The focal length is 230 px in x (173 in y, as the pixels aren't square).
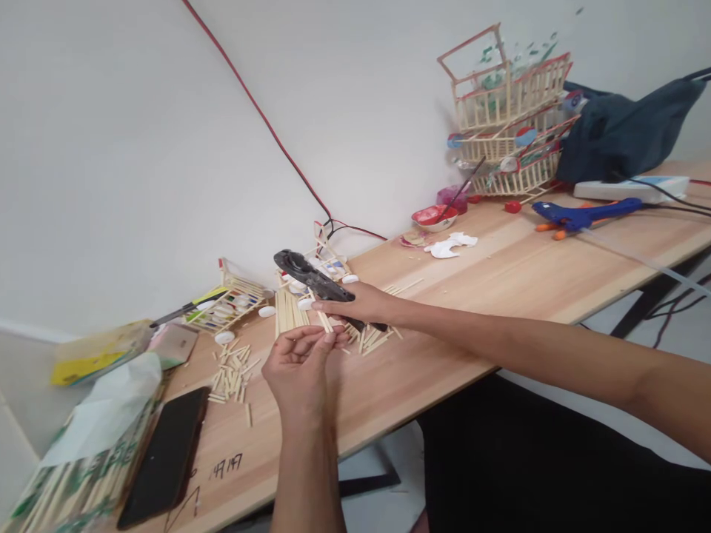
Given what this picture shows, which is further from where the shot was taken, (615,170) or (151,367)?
(151,367)

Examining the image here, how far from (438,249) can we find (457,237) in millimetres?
51

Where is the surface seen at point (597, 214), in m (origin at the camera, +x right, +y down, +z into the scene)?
(0.369, -0.106, 0.329)

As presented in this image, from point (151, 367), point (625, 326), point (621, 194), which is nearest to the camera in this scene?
point (621, 194)

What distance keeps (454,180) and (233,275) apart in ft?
1.776

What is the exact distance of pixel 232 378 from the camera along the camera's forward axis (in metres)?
0.404

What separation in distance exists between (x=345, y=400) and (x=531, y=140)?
1.812ft

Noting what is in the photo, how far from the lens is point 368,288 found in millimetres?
299

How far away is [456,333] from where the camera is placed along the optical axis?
248 mm

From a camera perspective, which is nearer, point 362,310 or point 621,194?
point 362,310

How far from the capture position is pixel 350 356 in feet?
1.125

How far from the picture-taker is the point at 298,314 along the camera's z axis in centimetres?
46.2

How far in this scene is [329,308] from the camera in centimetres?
30.1

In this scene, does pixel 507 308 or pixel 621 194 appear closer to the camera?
pixel 507 308

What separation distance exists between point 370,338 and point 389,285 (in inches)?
5.19

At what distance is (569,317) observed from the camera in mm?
261

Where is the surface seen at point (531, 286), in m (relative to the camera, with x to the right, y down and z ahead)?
(0.248, 0.038, 0.310)

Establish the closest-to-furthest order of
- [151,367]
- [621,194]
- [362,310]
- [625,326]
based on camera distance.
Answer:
[362,310] < [621,194] < [151,367] < [625,326]

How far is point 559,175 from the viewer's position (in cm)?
41.6

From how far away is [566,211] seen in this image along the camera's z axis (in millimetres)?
351

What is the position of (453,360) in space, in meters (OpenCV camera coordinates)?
(0.122, 0.153, 0.280)

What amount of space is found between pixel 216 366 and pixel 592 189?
0.796 metres

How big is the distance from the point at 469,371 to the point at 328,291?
207mm
